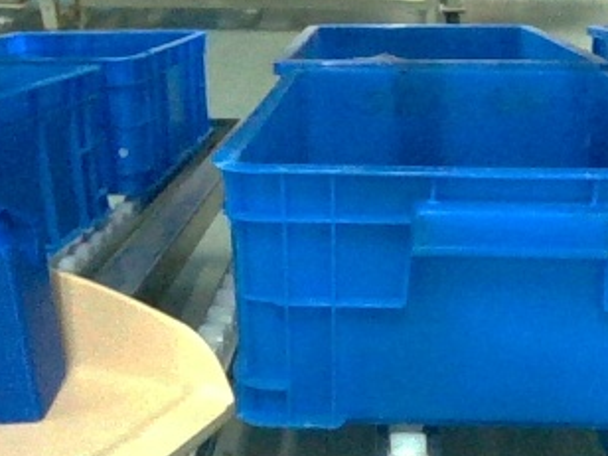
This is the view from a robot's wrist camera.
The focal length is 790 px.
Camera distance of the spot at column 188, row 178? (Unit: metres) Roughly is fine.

Approx. 0.99 m.

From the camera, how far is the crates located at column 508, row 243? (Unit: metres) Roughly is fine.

Approx. 0.40 m.

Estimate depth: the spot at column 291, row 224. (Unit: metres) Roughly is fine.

Approx. 0.43 m.

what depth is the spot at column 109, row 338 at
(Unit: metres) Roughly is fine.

Approx. 0.35 m.

